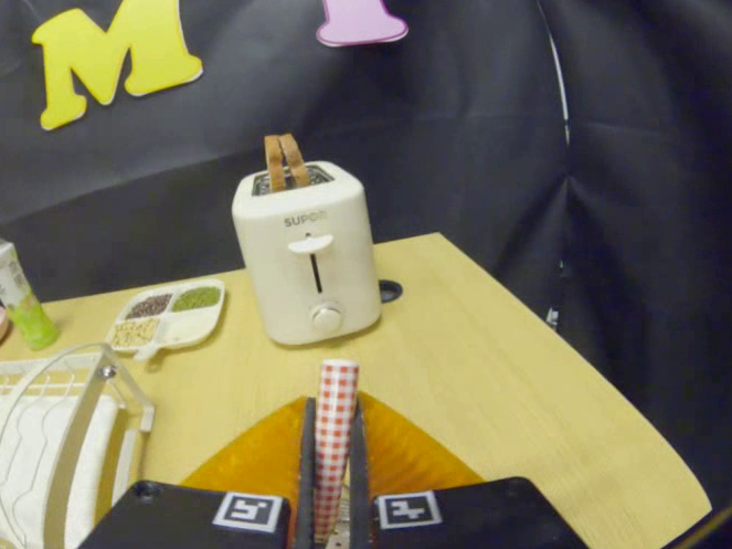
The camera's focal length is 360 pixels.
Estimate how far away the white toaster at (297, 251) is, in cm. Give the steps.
True size ≈ 11.8 cm
Opposite edges: (245, 262), (371, 237)
Size in pixels = √((371 − 245)² + (262 − 237)²) = 128 px
Distance from the camera = focal length × true size ÷ size in pixels = 360 × 11.8 ÷ 128 = 33.2 cm
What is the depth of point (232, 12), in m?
0.449
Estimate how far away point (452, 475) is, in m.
0.078
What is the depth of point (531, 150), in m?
0.605
